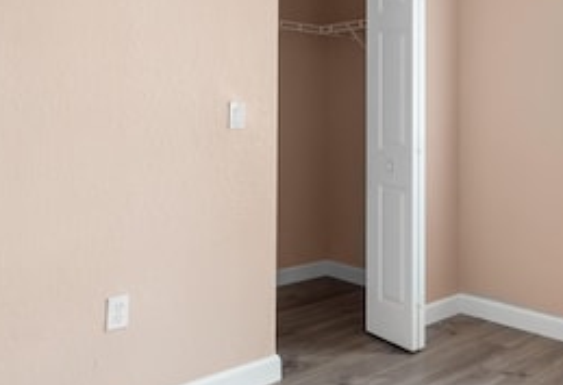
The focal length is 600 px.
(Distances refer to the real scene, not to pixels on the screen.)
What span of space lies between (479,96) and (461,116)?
188mm

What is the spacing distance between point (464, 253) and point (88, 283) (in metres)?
2.29

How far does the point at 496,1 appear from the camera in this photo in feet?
11.4

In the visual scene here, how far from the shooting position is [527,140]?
133 inches

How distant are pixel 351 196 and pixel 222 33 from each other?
2.33 meters

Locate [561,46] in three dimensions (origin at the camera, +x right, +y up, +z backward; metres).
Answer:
(1.59, 0.83, -3.13)

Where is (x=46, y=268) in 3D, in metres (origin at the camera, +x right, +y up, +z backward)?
(-0.80, -0.26, -2.46)

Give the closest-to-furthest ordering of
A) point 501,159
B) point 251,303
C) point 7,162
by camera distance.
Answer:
1. point 7,162
2. point 251,303
3. point 501,159

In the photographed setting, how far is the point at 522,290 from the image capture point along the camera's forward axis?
11.4 ft

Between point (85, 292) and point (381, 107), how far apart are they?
1.75 metres

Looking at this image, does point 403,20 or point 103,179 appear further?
point 403,20

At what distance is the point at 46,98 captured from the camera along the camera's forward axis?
2414mm

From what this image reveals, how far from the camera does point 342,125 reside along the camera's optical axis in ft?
16.1

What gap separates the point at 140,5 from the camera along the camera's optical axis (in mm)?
2565

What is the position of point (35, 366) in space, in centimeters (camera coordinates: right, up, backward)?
(-82, -61, -246)

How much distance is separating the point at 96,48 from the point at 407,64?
1495mm

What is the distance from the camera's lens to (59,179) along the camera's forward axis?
2462mm

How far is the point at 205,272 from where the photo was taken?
2.82 meters

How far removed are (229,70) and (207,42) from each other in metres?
0.16

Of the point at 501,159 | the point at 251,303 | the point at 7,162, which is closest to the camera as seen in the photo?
the point at 7,162

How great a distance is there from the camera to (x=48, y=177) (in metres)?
2.44

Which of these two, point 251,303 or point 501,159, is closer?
point 251,303

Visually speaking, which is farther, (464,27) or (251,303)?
(464,27)
